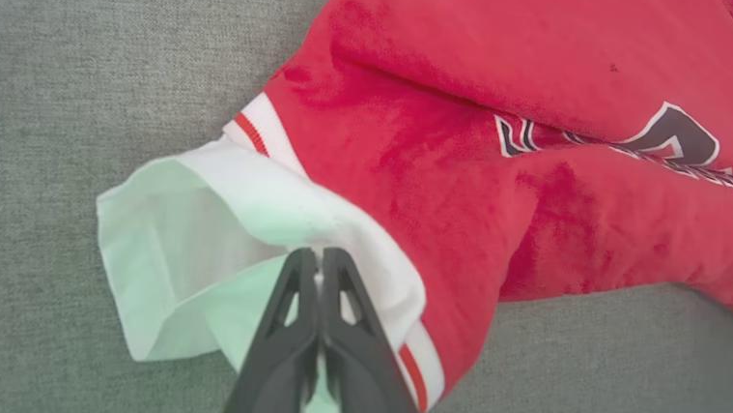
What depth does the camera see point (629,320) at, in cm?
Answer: 23.9
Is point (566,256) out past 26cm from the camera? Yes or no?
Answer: no
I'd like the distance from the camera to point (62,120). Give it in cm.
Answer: 13.5
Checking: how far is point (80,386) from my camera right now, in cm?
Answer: 13.5
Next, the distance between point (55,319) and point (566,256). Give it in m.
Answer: 0.171
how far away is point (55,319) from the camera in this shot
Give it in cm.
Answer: 13.2
